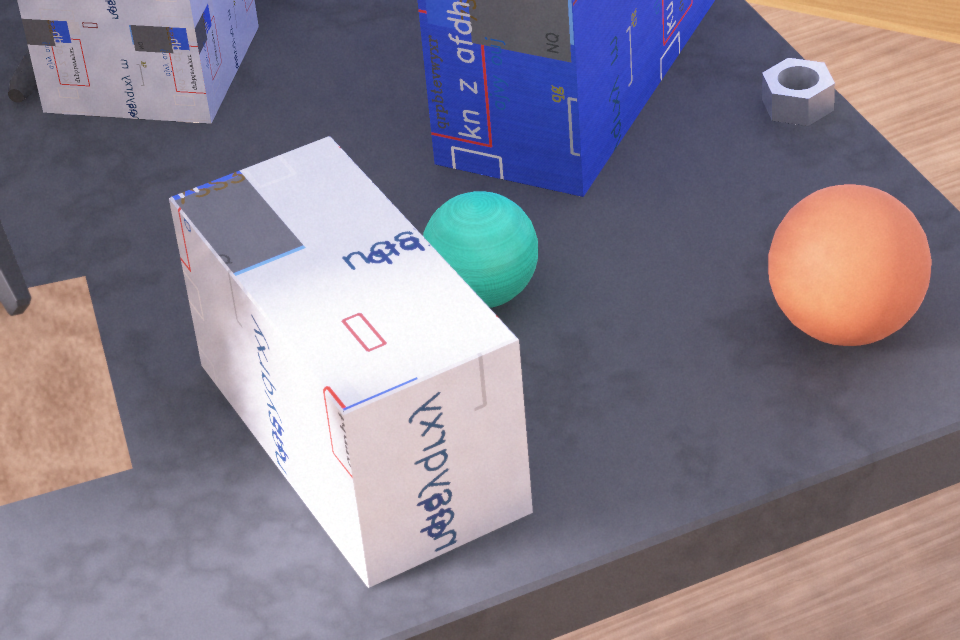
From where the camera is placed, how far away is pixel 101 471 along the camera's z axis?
2.138 feet

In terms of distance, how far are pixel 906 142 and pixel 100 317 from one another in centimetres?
165.7

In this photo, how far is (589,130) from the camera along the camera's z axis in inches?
36.21

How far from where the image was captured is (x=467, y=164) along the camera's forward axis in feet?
3.103

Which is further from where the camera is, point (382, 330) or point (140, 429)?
point (140, 429)

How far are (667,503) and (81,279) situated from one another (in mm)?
236

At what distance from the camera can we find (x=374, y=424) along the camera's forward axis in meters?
0.740

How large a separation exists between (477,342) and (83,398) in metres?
0.147

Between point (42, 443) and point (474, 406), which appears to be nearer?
point (42, 443)

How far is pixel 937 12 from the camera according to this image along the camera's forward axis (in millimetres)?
2595

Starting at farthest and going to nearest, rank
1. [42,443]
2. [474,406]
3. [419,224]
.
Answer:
[419,224]
[474,406]
[42,443]

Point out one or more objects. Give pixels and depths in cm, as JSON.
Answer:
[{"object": "box", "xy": [356, 358], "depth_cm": 74.9}]

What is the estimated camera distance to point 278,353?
0.771 m

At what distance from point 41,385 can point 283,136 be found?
349 millimetres

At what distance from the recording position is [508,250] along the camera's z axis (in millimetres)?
858

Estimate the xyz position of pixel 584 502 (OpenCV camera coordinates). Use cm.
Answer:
(3.5, 6.1, 80.5)

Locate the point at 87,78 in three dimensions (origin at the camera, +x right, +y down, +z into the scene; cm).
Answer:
(-16.1, -9.9, 98.4)

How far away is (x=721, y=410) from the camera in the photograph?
0.834m
